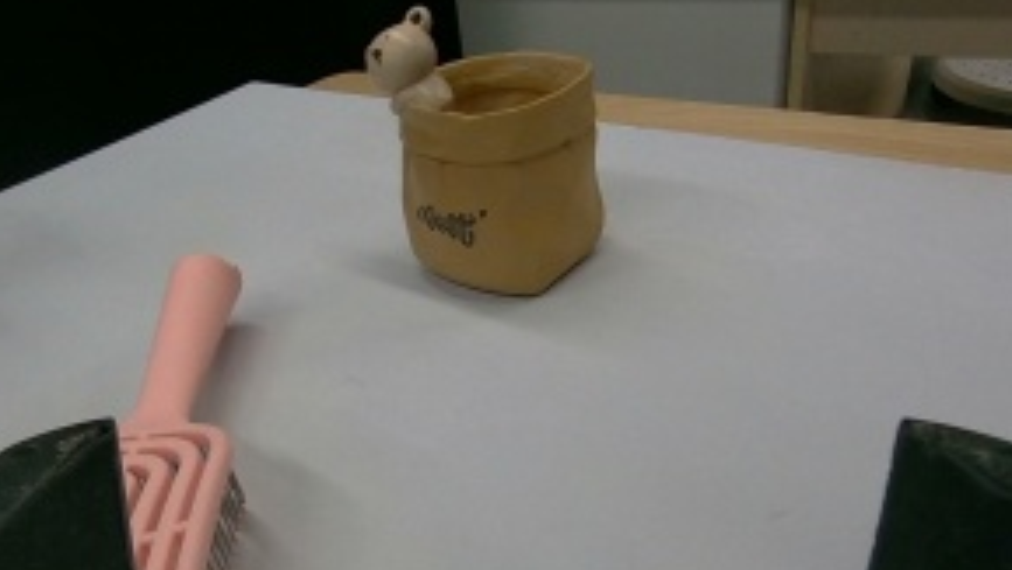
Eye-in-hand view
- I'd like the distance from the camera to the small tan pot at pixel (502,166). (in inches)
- Estimated at 10.9 in.
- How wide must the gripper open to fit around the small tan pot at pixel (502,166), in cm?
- About 7.6 cm, judging by the image.
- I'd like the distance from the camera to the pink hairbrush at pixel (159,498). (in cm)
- Roughly 20.6 cm from the viewpoint.
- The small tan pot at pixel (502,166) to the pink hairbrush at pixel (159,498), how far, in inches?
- They're about 6.5 in apart.
